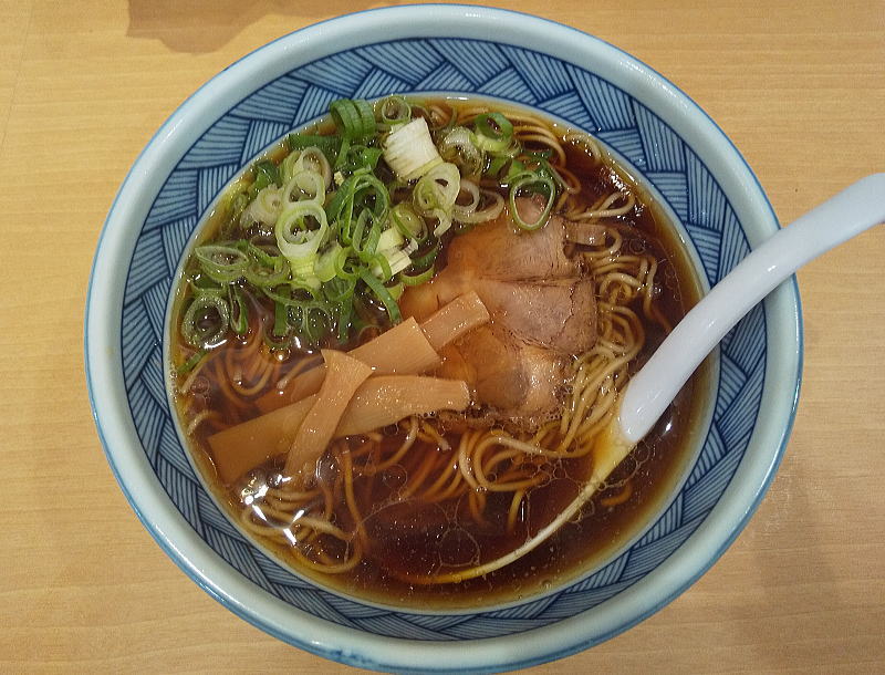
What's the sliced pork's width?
To grasp the sliced pork, the gripper must open about 54 mm.
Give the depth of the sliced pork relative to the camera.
Seen from the camera, the sliced pork lies at a depth of 229 mm.
